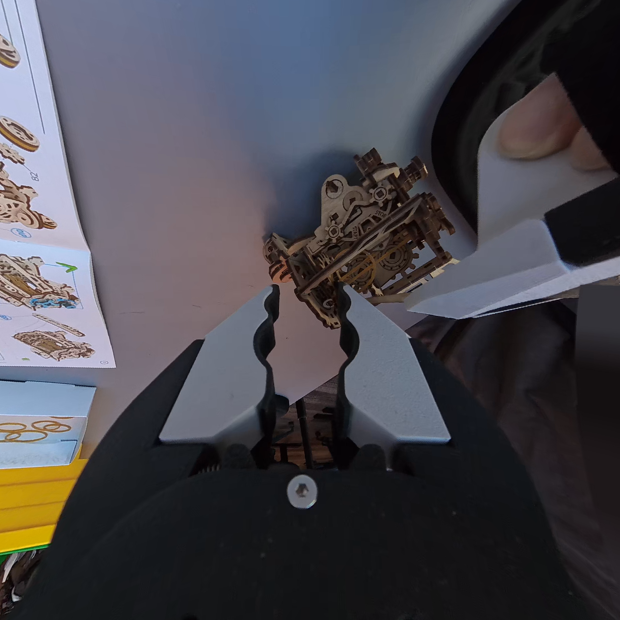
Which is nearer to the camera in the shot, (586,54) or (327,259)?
(586,54)

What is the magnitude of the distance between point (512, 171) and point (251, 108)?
0.120 m

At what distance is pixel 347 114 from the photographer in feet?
0.461

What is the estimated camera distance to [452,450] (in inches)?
2.38

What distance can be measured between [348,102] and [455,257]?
16.9 cm

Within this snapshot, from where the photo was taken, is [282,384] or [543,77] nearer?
[543,77]

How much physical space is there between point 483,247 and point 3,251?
0.820 feet

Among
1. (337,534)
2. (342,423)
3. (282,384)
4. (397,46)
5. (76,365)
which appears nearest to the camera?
(337,534)

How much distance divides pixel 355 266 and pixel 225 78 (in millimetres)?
108

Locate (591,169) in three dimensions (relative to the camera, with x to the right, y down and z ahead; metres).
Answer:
(0.068, -0.034, 0.062)

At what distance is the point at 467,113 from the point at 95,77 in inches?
6.93

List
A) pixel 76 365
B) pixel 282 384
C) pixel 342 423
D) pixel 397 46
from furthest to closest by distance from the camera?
pixel 282 384
pixel 76 365
pixel 397 46
pixel 342 423

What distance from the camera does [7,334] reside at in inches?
8.20

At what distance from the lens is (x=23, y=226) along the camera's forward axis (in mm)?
148

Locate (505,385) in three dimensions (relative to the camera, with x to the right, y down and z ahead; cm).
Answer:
(20.6, 7.9, 27.4)

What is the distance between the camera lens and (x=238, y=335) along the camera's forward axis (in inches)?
3.77

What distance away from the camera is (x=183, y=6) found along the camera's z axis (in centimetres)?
10.2

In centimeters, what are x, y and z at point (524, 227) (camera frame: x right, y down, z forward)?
(5.5, -2.1, 6.7)

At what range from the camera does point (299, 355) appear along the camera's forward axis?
0.331m

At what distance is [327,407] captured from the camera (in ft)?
8.716

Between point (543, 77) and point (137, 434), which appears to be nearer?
point (137, 434)

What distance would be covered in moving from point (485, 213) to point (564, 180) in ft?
0.065

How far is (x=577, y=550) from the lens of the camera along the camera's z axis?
0.211m
